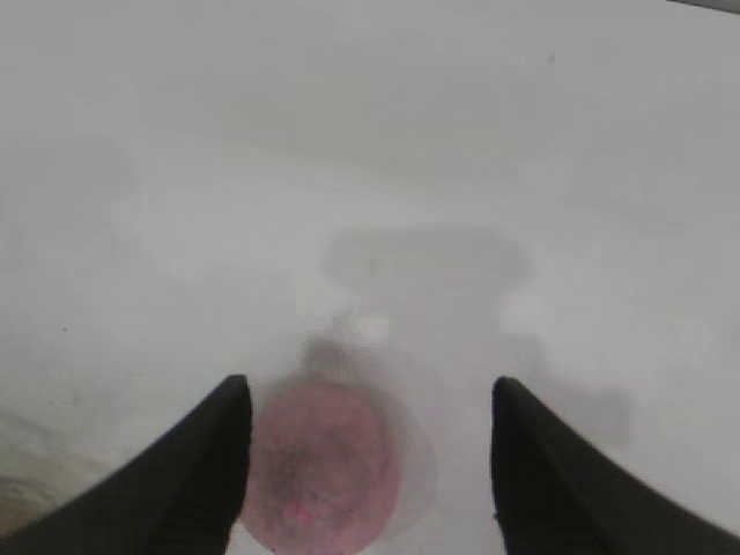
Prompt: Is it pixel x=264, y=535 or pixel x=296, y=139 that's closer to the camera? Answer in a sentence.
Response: From the camera's viewpoint, the closer of pixel x=264, y=535 and pixel x=296, y=139 is pixel x=264, y=535.

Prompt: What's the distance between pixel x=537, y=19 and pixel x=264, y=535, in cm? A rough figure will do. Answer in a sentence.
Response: Pixel x=537, y=19 and pixel x=264, y=535 are 22 cm apart.

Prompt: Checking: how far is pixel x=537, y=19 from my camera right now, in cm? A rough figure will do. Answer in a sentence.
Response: Pixel x=537, y=19 appears at a camera distance of 24 cm.

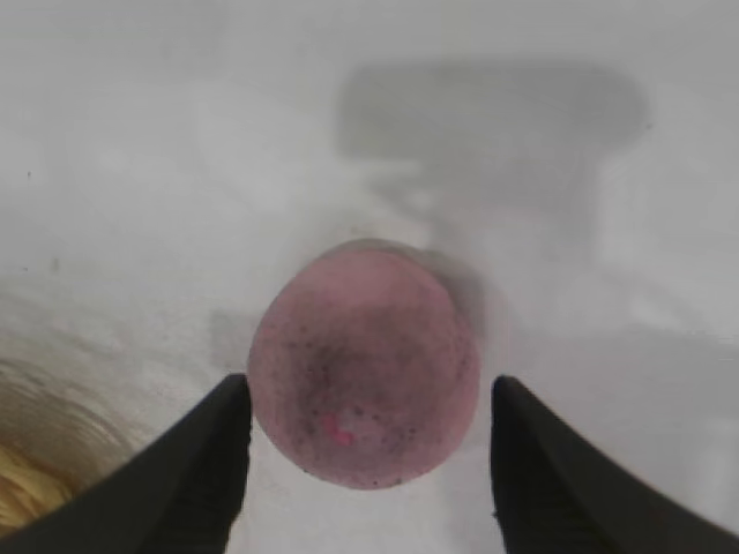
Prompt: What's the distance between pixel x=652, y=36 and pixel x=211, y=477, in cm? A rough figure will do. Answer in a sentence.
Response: Pixel x=652, y=36 and pixel x=211, y=477 are 14 cm apart.

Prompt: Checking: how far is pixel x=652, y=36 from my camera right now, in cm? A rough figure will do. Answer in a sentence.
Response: Pixel x=652, y=36 appears at a camera distance of 15 cm.

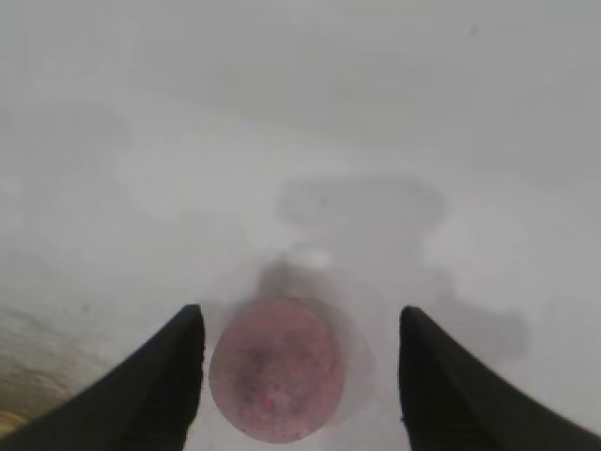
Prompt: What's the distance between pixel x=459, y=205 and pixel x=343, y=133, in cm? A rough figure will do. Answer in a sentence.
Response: Pixel x=459, y=205 and pixel x=343, y=133 are 7 cm apart.

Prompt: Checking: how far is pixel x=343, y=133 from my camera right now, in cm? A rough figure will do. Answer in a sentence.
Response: Pixel x=343, y=133 appears at a camera distance of 24 cm.

